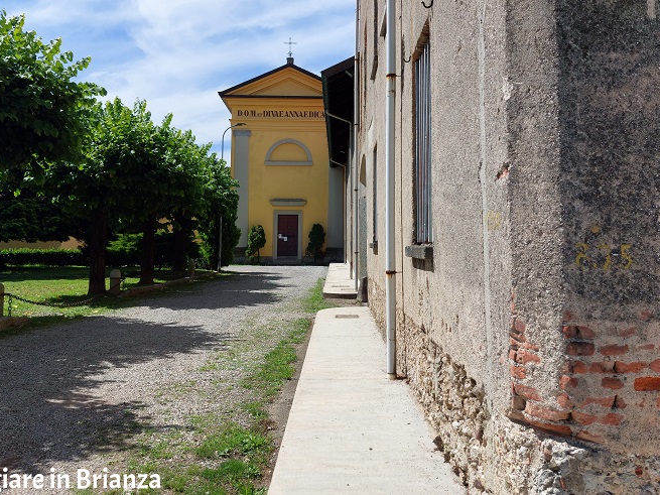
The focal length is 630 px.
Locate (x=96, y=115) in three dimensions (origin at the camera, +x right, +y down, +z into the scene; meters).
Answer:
(-4.87, -2.75, 12.91)

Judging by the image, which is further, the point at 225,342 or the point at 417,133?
the point at 225,342

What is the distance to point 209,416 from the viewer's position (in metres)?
5.48

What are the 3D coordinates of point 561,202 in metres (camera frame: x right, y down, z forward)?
(0.91, -0.18, 2.48)

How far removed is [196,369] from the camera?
7567 millimetres

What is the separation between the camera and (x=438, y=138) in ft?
14.1

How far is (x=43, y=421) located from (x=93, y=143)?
12688mm

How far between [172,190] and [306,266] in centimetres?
2007

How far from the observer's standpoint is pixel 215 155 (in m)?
28.6

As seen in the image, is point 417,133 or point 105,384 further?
point 105,384

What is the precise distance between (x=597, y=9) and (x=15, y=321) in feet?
36.6

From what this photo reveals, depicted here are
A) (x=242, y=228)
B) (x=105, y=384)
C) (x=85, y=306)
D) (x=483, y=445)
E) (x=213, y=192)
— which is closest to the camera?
(x=483, y=445)

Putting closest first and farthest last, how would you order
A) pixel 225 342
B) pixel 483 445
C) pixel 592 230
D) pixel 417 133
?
pixel 592 230 → pixel 483 445 → pixel 417 133 → pixel 225 342

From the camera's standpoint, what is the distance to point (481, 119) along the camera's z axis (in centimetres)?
311

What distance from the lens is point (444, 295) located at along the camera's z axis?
13.5 feet

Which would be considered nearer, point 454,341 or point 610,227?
point 610,227

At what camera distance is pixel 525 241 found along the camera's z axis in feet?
8.48

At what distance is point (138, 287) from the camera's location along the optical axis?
1799 cm

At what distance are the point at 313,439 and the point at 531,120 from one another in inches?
112

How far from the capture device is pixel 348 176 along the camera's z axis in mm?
26704

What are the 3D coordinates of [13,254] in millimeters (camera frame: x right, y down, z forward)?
(-17318, 385, 33773)

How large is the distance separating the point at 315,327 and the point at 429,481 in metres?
6.81

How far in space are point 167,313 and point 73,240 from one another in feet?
96.6
